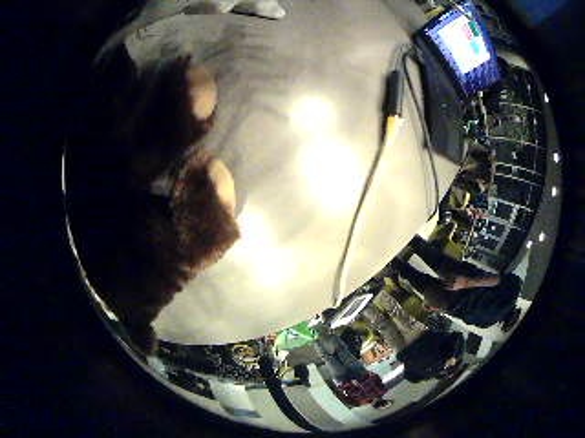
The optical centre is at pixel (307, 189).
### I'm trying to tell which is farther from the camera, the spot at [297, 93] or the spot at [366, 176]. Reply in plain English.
The spot at [366, 176] is deeper.

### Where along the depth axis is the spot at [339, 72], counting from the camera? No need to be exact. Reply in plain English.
I'd estimate 4 in.

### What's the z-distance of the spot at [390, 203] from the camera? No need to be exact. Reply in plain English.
6 in or so.

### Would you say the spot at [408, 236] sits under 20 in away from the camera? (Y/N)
Y

